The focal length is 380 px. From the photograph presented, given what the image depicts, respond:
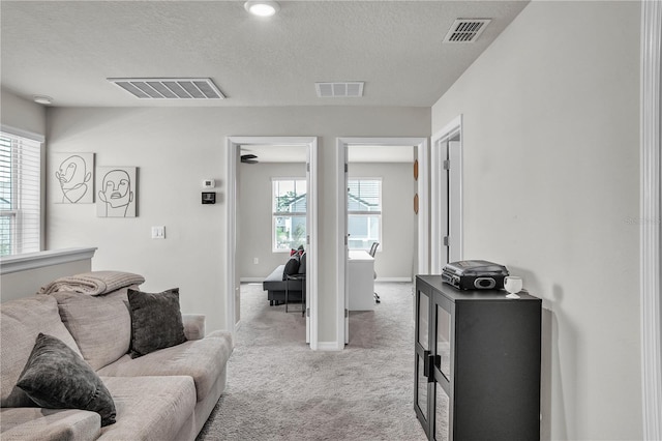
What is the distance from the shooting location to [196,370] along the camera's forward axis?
89.4 inches

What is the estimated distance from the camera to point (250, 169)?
8.30 meters

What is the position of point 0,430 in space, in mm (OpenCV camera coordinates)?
(-1221, 774, 1419)

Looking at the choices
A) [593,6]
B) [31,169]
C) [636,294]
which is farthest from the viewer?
[31,169]

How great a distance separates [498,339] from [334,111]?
2.87 meters

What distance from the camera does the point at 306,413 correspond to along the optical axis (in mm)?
2688

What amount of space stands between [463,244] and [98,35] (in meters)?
2.93

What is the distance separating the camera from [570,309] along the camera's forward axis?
67.1 inches

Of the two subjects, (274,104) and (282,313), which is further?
(282,313)

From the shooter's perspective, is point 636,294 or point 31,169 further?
point 31,169

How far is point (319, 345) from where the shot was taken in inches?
158

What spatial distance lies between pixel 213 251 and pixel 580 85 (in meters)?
3.43

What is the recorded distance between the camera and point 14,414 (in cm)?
153

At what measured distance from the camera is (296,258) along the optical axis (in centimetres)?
574

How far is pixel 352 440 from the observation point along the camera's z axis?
2.37 m

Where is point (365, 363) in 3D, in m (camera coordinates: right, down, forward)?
(0.33, 1.35, 3.61)

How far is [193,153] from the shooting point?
13.3ft

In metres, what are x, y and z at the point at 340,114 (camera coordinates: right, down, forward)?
(0.10, -1.11, 4.03)

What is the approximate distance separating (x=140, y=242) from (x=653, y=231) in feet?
13.6

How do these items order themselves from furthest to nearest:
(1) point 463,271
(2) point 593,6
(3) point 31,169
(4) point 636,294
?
(3) point 31,169 → (1) point 463,271 → (2) point 593,6 → (4) point 636,294

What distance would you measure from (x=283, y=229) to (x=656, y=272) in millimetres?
7437

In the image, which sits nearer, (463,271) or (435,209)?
(463,271)

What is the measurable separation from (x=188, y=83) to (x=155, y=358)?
7.31 feet
